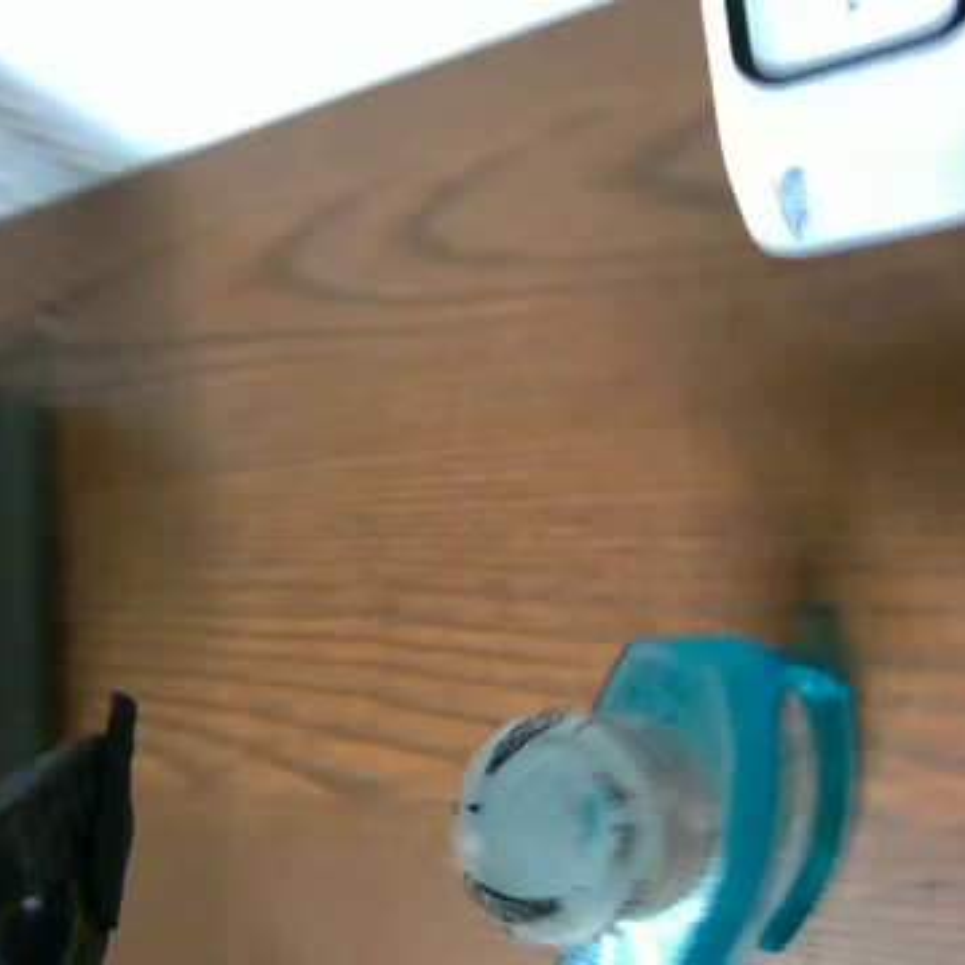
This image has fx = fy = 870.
how much do we shift the wrist sideways to center the fingers on the white barcode scanner
(Unit: cm) Format: JSON Count right as positive.
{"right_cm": 9.4}

How far in front of the tool tip does the white barcode scanner sit along the gripper's axis, ignoring sideways offset in cm? Format: JSON
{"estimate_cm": 20.8}

Teleop check: in the wrist view, should I jog up or down to line up with the white barcode scanner, and how far in cm? Format: JSON Positive means up.
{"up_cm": 7.1}

